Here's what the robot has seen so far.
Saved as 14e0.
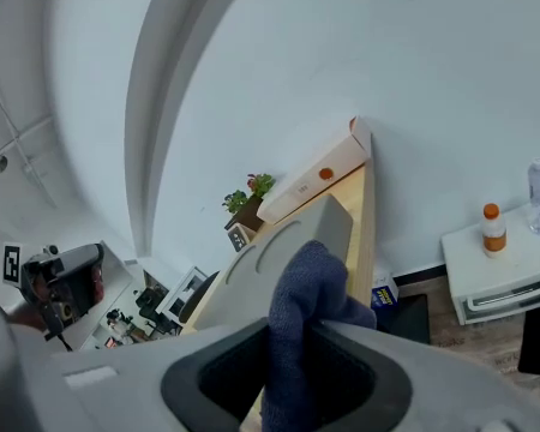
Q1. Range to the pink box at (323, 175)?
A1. Close to 350 millimetres.

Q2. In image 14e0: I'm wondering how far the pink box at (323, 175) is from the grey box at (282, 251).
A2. Approximately 219 millimetres.

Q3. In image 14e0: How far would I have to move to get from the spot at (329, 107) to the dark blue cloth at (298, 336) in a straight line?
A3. Close to 564 millimetres.

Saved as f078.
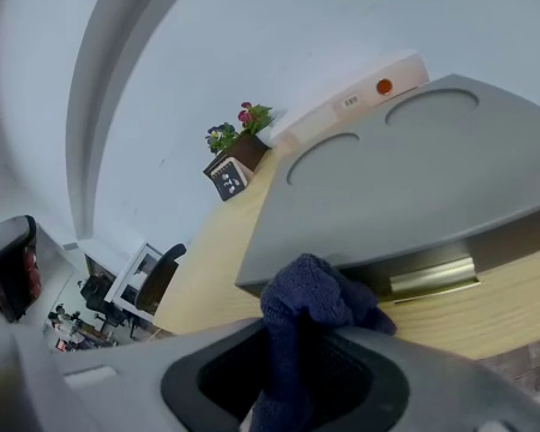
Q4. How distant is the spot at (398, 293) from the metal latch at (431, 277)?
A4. Estimated: 18 millimetres.

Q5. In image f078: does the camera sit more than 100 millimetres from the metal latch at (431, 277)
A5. no

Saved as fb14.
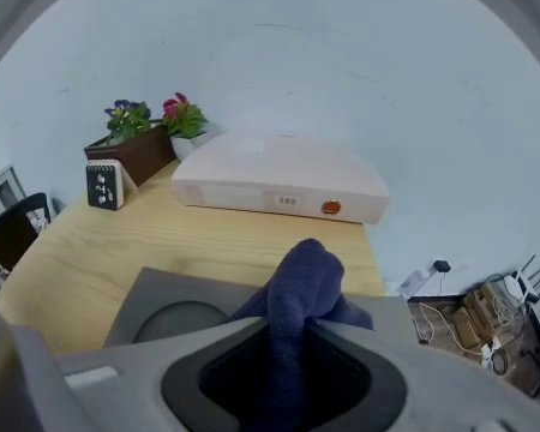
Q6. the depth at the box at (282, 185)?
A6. About 242 millimetres from the camera.

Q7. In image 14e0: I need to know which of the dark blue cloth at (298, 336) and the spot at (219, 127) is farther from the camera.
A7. The spot at (219, 127) is the more distant one.

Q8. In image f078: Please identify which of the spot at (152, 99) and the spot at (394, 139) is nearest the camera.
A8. The spot at (394, 139) sits closer.

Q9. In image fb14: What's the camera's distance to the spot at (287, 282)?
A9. It's 97 millimetres away.

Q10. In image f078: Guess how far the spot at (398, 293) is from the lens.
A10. Roughly 71 millimetres from the viewpoint.

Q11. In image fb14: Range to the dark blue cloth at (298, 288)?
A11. 95 millimetres, roughly.

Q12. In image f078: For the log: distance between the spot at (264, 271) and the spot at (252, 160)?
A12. Close to 463 millimetres.

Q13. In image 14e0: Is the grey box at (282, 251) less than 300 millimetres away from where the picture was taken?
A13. yes

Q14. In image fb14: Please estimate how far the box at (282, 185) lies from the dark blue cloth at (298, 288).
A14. Best guess: 169 millimetres.

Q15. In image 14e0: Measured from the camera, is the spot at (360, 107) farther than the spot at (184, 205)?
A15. no

